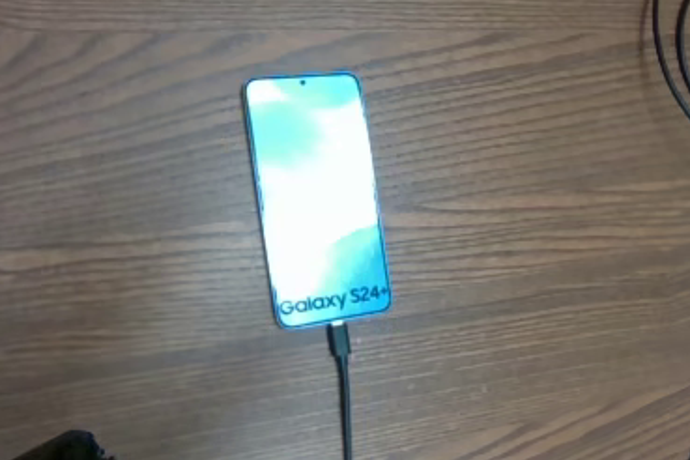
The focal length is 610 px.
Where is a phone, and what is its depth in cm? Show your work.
Location: (307, 113)
Endpoints: (300, 76), (335, 320)
Span in pixels = √((335 − 300)² + (320 − 76)²) = 246 px
Real span ≈ 15.6 cm
Distance = focal length × real span / span in pixels = 610 × 15.6 / 246 = 38.7 cm
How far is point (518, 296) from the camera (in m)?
0.44
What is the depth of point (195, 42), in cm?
37.3
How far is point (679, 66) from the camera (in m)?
0.49
